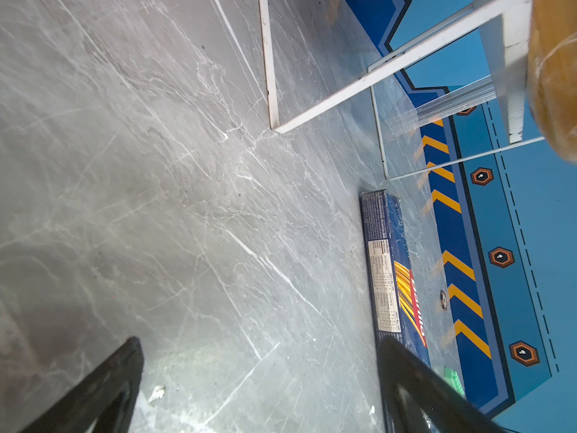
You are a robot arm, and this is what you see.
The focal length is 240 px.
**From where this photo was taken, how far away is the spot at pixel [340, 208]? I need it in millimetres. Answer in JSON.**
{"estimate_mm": 293}

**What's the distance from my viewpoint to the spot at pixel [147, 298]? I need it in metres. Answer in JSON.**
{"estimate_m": 0.119}

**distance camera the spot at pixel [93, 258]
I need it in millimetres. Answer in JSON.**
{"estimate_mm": 104}

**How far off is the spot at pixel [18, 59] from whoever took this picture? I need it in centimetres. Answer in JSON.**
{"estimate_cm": 9.2}

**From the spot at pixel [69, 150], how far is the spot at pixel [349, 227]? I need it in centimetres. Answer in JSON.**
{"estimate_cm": 26.6}

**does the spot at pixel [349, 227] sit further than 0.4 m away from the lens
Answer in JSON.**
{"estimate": false}

